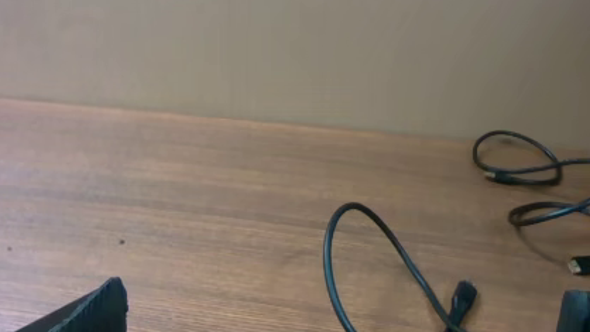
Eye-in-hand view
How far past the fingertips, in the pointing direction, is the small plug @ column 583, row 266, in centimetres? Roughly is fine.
It's 24 centimetres.
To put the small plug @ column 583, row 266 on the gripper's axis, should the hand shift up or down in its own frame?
It's down.
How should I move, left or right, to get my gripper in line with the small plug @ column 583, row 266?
Right, as far as I can tell.
